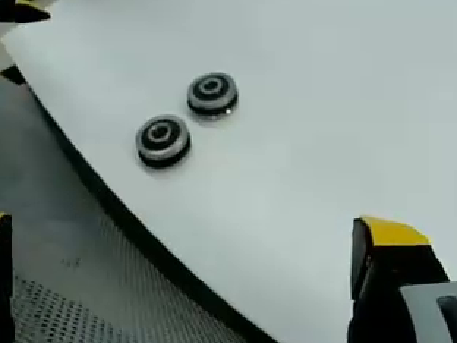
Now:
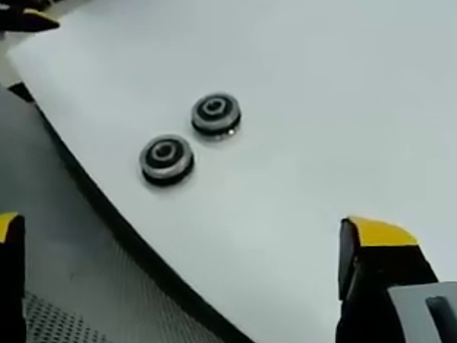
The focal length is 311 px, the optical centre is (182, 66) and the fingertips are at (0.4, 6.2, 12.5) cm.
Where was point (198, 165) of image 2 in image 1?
[195, 146]
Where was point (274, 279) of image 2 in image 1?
[276, 264]
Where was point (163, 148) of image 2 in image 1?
[159, 129]
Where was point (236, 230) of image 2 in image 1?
[235, 213]
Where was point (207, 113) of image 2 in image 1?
[203, 93]
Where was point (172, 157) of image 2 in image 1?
[168, 138]
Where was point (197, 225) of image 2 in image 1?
[194, 207]
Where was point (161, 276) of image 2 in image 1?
[161, 259]
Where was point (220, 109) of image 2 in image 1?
[216, 89]
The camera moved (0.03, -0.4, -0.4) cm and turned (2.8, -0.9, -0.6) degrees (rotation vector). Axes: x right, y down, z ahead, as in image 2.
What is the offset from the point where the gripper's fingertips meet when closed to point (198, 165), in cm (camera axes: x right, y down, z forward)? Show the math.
Same point in image 1: (195, 146)
Lens distortion: small
Without the rotation = (195, 146) rotated by (-2.8, 0.9, 0.6) degrees = (199, 163)
Shift in y = 163 - 165 = -2 px, too small to triangulate
Estimated depth ≈ 24.5 cm
Right of the camera ≈ 1.3 cm
Down from the camera ≈ 8.1 cm
From the fingertips = (right, down, depth) - fingertips = (1.3, 8.1, 24.5) - (0.4, 6.2, 12.5) = (0.9, 1.9, 12.0) cm
Between the fingers? no
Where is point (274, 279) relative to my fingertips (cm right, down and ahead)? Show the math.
Same point in image 1: (276, 264)
Lens distortion: too large to triangulate
Estimated depth ≈ 15.2 cm
Right of the camera ≈ 5.6 cm
Down from the camera ≈ 13.1 cm
From the fingertips = (right, down, depth) - fingertips = (5.6, 13.1, 15.2) - (0.4, 6.2, 12.5) = (5.2, 6.9, 2.7) cm
Between the fingers? no
